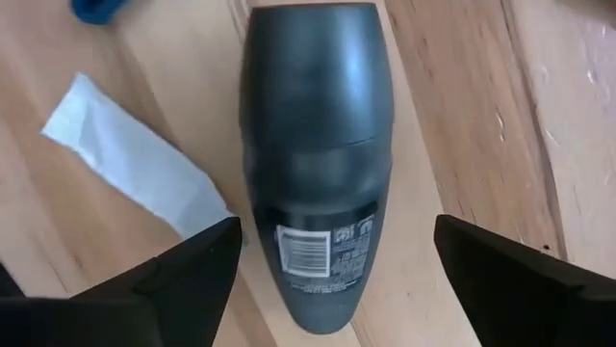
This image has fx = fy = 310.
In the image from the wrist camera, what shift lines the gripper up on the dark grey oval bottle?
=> 1.0 cm to the left, then 4.6 cm up
